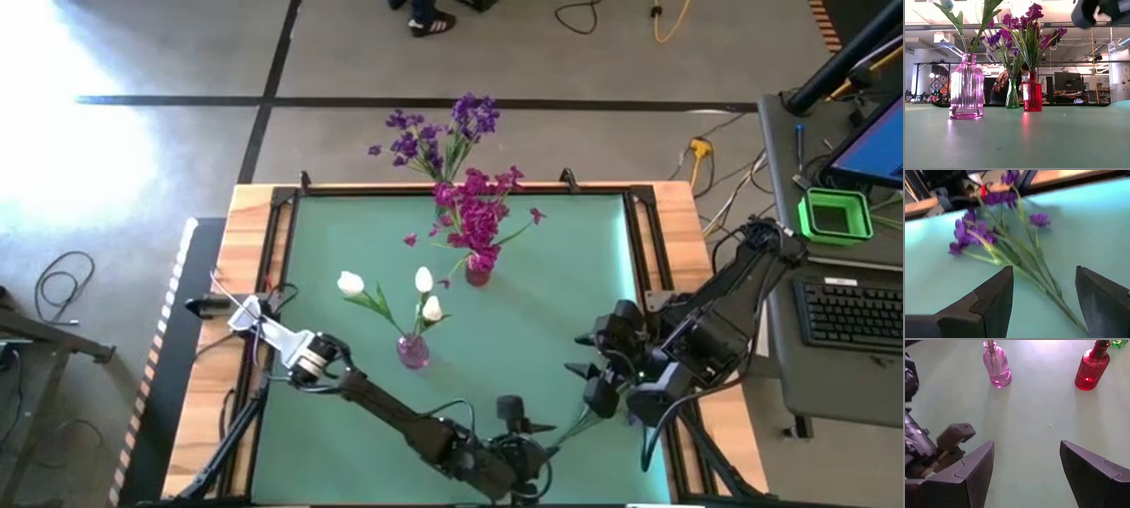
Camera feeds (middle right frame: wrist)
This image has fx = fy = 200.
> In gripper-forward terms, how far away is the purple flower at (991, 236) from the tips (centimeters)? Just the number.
17.5
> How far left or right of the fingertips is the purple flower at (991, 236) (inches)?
2.5 left
